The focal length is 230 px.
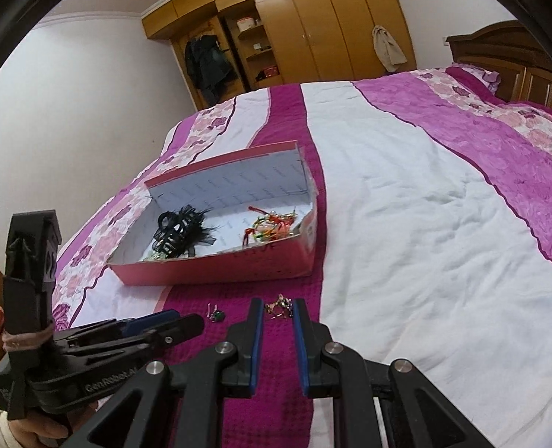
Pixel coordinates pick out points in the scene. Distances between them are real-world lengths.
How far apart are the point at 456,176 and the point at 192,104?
3.434m

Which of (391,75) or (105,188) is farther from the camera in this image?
(105,188)

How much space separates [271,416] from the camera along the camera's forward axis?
11.3 cm

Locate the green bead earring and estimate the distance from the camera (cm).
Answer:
(216, 315), 19.2 cm

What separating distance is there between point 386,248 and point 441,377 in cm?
13.2

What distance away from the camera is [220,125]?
1047mm

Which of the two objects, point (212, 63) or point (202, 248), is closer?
point (202, 248)

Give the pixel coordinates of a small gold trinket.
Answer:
(278,307)

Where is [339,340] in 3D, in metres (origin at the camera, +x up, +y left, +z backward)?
(-0.085, -0.047, -0.147)

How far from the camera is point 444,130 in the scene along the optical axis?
42.6cm

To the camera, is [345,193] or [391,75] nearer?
[345,193]

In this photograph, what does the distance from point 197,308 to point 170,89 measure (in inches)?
124.91

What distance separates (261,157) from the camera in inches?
12.06

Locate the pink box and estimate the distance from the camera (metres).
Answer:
(216, 270), 0.215 metres

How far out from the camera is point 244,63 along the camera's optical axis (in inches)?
97.10

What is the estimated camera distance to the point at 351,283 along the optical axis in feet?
0.608

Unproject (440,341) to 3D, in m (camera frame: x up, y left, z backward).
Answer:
(-0.080, -0.118, -0.115)

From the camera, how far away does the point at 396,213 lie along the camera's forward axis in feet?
0.772

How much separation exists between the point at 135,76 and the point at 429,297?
294.8cm

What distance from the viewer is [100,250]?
0.404 m
